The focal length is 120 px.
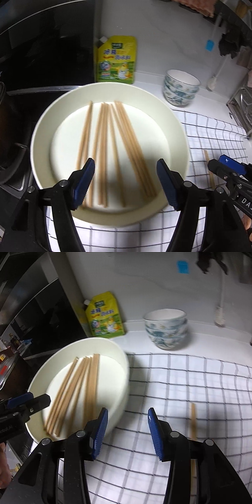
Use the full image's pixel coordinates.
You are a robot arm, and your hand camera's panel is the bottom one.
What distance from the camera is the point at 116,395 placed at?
0.245m

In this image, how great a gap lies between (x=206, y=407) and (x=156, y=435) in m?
0.191

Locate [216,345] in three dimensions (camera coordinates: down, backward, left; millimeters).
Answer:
(-114, -301, -299)

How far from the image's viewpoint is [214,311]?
0.882ft

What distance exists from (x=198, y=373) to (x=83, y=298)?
0.455 m

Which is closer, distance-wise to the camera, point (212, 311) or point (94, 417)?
point (94, 417)

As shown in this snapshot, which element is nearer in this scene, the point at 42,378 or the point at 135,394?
the point at 135,394

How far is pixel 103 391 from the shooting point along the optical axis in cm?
25.9

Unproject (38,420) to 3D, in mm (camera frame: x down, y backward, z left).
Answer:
(108, -236, 231)

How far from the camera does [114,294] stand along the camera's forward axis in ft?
1.087

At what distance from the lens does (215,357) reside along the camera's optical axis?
274mm

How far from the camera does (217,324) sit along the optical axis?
0.297 meters

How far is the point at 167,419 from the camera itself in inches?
8.32

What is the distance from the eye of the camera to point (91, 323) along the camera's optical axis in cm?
41.2

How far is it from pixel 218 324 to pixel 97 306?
43.9 cm

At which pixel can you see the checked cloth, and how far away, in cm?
(204,387), 22.9 cm

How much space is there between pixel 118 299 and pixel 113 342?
0.674 feet

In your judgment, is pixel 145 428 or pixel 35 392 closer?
pixel 145 428
